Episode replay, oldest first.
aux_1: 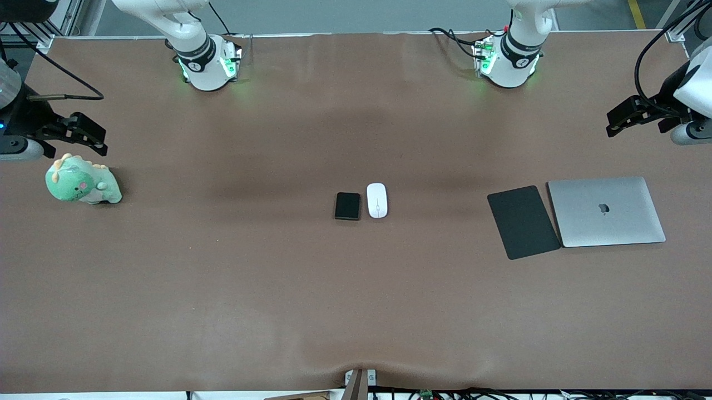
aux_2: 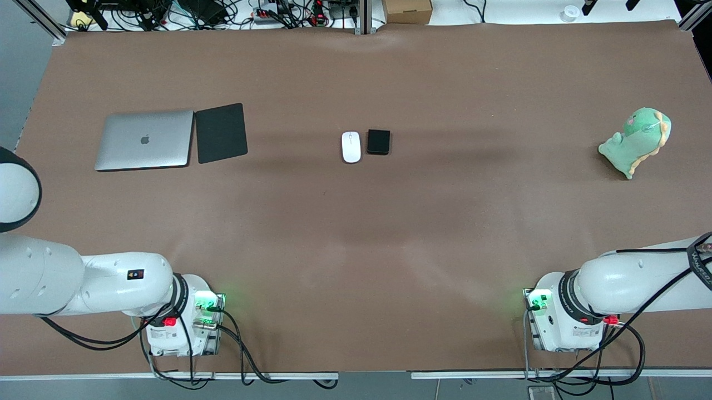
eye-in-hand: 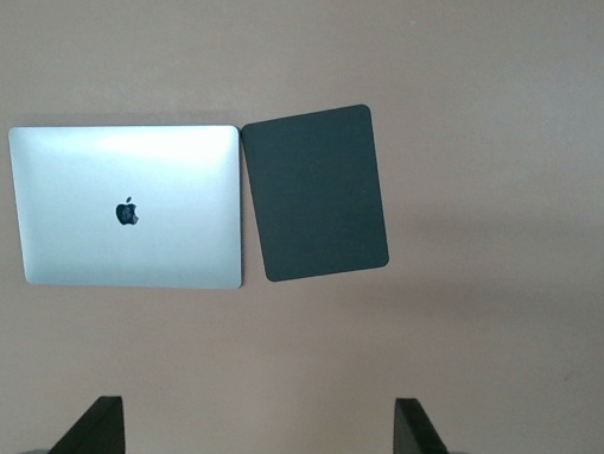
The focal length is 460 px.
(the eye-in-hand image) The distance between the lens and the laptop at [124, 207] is 59 centimetres.
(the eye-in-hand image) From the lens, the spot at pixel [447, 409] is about 63 centimetres away.
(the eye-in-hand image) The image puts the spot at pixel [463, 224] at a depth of 60 centimetres.
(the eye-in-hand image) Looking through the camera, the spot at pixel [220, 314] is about 62 centimetres away.
